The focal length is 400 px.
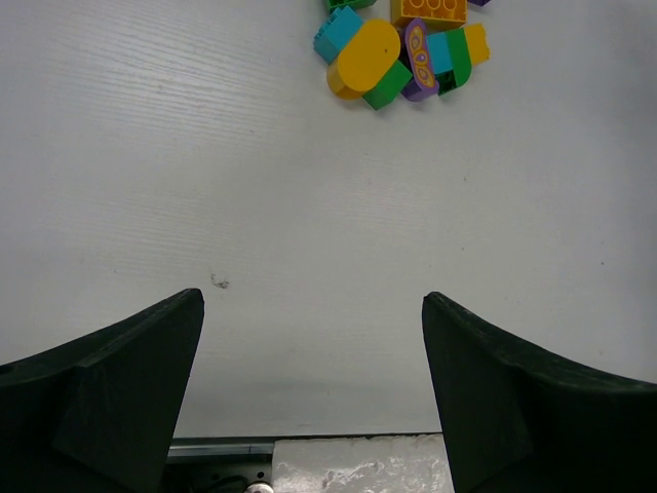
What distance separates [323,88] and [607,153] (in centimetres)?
32.5

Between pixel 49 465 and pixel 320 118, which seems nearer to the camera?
pixel 49 465

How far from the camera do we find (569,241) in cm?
43.3

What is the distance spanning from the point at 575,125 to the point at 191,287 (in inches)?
16.43

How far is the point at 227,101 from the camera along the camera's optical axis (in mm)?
323

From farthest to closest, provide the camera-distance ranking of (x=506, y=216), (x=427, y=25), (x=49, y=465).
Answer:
(x=506, y=216) > (x=427, y=25) > (x=49, y=465)

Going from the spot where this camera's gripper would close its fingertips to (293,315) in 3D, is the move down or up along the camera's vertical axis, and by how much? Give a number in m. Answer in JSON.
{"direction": "down", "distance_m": 0.039}

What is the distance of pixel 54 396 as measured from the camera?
6.9 centimetres

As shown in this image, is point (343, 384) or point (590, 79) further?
point (590, 79)

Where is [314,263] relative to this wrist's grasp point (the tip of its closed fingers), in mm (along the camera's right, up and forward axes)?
(-3, 7, 208)

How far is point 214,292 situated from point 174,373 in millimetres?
220

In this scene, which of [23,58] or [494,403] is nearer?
[494,403]

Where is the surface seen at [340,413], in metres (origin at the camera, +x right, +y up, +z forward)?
(0.015, -0.153, 0.382)

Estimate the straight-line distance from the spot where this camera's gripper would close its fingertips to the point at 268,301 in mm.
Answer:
207

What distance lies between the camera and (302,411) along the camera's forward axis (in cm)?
37.1

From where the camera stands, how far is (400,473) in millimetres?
408

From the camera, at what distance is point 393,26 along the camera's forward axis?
0.344 meters

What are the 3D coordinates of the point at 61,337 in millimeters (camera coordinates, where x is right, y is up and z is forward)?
(-205, -66, 309)

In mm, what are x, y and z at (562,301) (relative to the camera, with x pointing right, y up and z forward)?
(263, -54, 440)

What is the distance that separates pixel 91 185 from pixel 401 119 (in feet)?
0.869

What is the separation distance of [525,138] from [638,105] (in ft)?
0.507

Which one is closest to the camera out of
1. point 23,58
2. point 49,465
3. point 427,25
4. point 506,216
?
point 49,465

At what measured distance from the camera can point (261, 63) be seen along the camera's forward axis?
326mm

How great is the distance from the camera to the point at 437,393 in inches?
5.05

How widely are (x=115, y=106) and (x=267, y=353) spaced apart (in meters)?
0.234

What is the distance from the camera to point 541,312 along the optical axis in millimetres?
434

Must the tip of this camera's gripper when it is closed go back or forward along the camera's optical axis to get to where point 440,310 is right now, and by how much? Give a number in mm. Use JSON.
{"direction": "back", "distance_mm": 25}
